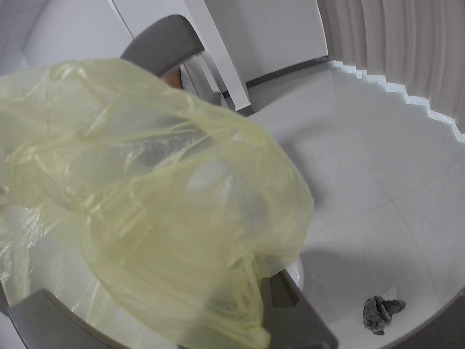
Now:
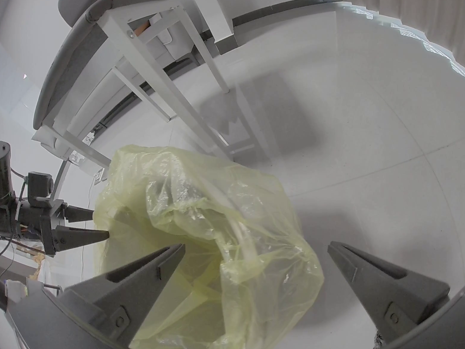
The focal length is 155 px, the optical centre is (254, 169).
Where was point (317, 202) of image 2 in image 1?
[319, 238]
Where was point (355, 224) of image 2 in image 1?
[343, 250]
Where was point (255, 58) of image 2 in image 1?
[270, 127]
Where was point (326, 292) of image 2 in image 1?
[329, 292]
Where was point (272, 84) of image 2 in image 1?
[286, 154]
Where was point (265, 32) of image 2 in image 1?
[275, 99]
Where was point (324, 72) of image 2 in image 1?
[322, 143]
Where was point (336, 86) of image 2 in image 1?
[331, 155]
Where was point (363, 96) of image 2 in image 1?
[350, 162]
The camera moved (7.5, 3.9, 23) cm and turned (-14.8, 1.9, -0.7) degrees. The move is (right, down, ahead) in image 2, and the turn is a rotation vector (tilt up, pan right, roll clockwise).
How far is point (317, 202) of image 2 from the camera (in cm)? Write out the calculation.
Match in image 1: (319, 238)
Lens distortion: too large to triangulate
Depth by eye ~ 31.9 cm
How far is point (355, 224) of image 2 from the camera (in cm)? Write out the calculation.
Match in image 1: (343, 250)
Lens distortion: too large to triangulate
Depth by eye ~ 27.1 cm
